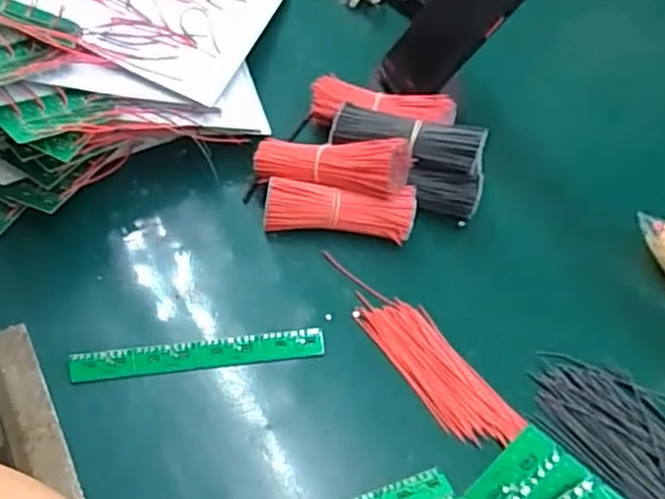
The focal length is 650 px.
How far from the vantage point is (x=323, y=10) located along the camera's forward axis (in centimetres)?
76.7

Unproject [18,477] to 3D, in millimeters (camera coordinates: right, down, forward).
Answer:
(-191, 139, 355)

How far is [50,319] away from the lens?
1.558ft

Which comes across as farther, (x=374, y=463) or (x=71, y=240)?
(x=71, y=240)

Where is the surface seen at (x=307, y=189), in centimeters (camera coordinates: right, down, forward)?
(-2.4, -4.6, 55.5)

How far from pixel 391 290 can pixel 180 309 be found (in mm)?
169

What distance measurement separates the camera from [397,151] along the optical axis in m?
0.55

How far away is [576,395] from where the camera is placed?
0.50m

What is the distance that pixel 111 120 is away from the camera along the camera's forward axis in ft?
1.69

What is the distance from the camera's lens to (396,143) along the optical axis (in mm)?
549

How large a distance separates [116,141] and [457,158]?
0.28 m

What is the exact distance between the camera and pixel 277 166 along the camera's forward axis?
566mm

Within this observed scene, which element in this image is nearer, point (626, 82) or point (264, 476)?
point (264, 476)

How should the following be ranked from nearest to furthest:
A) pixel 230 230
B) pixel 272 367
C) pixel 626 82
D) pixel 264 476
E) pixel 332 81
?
pixel 264 476 → pixel 272 367 → pixel 230 230 → pixel 332 81 → pixel 626 82

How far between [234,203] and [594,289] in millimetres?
301

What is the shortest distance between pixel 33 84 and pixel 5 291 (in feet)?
0.54

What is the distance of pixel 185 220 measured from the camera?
1.842ft

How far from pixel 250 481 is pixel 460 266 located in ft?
0.84

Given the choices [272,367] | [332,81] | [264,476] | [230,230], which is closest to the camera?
[264,476]

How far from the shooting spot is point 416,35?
68.2 centimetres

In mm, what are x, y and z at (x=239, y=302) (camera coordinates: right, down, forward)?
(-75, 43, 515)

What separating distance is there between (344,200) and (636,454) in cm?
27.7

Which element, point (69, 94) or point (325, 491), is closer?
point (325, 491)
